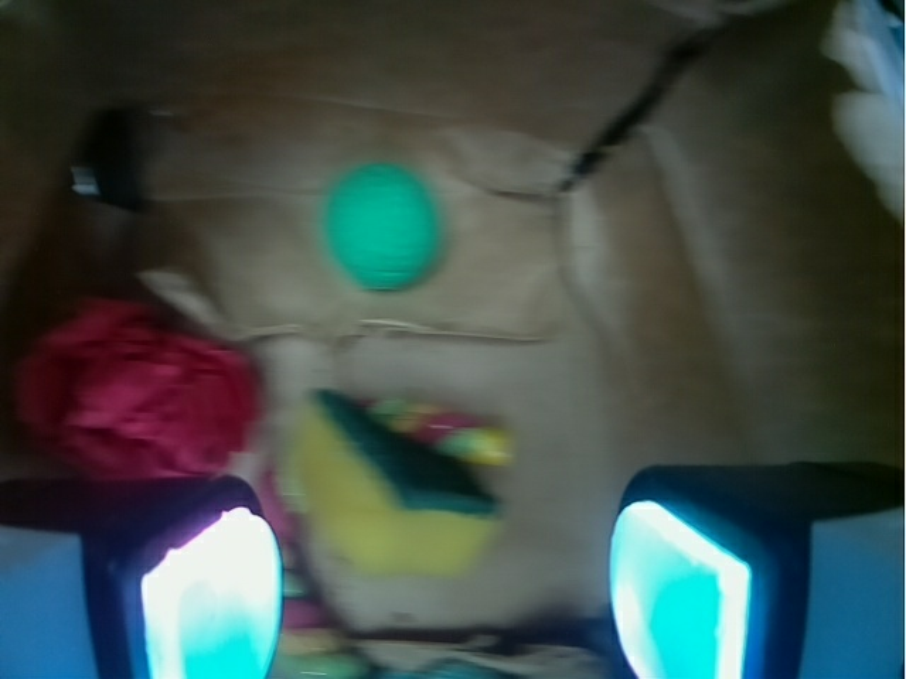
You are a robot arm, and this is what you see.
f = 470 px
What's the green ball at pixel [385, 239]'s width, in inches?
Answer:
1.4 inches
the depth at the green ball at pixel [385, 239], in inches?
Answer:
5.6 inches
